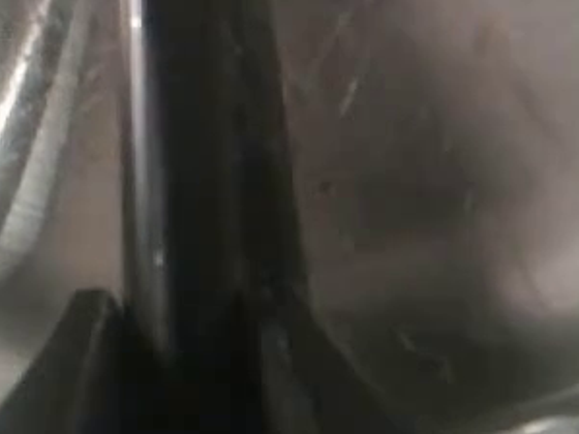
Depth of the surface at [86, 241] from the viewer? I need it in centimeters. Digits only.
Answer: 14.1
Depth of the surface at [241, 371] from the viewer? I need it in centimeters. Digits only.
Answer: 11.4
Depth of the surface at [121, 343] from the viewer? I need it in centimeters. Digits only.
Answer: 11.5
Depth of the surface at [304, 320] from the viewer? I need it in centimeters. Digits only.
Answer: 11.0
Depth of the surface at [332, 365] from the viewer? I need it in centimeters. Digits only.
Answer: 9.9
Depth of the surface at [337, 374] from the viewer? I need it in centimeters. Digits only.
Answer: 9.7
